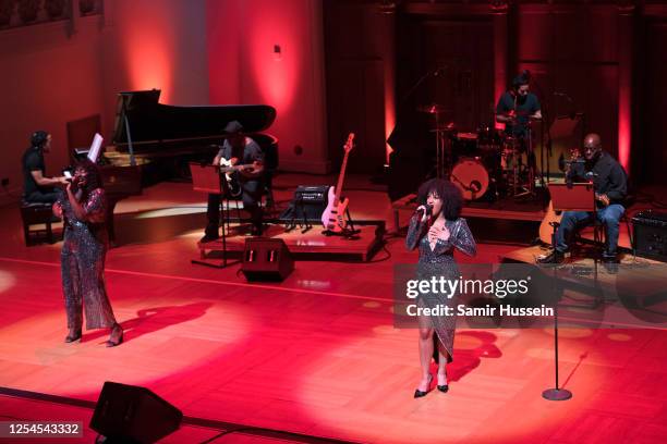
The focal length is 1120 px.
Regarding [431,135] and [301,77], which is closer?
[431,135]

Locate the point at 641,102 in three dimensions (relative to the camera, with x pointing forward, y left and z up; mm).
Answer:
(13461, -3684, 1428)

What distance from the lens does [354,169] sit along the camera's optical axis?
15648 millimetres

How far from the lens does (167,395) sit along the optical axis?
7.70m

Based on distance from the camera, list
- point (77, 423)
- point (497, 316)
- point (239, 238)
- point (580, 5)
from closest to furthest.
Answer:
1. point (77, 423)
2. point (497, 316)
3. point (239, 238)
4. point (580, 5)

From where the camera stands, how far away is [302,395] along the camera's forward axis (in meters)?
7.58

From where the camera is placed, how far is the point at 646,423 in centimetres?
686

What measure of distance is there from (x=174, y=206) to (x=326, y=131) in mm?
2715

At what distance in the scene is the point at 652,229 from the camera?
8.87 m

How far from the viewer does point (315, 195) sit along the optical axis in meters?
11.7

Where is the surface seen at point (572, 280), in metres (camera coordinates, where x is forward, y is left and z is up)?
(9.55, -2.03, -0.49)

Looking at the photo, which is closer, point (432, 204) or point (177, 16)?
point (432, 204)

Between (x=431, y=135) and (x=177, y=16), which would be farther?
(x=177, y=16)

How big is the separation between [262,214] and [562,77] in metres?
4.50

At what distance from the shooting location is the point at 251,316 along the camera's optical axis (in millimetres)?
9375

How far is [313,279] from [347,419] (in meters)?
3.35

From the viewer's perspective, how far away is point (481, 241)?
11609mm

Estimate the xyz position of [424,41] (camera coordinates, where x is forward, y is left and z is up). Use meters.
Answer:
(14.78, -1.20, 2.37)

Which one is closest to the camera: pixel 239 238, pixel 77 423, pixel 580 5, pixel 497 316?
pixel 77 423

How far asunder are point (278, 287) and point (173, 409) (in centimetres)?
462

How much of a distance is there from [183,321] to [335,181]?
5.98 metres

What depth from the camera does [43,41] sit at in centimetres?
1466

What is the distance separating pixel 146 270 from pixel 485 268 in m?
3.27
